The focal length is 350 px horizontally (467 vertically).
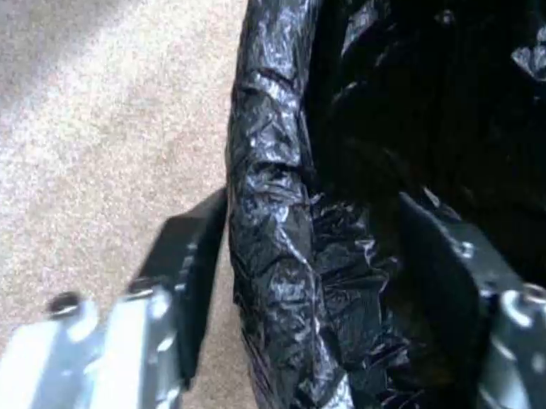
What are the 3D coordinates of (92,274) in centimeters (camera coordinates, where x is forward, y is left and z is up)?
(30.9, 15.9, -4.7)

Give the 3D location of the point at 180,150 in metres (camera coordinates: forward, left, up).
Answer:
(0.357, 0.093, 0.041)

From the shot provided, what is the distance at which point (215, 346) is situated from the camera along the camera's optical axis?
0.31 metres

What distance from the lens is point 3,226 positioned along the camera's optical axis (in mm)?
309

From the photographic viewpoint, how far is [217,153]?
36.4cm

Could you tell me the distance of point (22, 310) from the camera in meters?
0.29

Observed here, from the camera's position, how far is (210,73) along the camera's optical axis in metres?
0.39

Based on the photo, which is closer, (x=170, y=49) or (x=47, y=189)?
(x=47, y=189)

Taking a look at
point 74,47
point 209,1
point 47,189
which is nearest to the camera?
point 47,189

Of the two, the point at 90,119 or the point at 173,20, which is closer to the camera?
the point at 90,119

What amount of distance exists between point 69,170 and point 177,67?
133 millimetres

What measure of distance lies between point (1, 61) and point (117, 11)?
0.12 metres

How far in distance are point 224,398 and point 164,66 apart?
262 mm

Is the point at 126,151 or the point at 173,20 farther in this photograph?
the point at 173,20

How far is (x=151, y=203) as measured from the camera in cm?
33.7

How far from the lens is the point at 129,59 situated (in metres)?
0.37

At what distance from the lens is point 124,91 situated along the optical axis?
0.36m

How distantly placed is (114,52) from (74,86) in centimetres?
4.9

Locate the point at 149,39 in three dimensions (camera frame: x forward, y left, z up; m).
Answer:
(0.385, 0.134, 0.135)

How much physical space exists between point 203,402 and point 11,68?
0.999 feet

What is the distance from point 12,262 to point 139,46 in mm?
200

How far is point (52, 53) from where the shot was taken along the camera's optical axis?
0.36 m

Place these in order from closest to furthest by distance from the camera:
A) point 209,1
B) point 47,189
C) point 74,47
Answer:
point 47,189 < point 74,47 < point 209,1
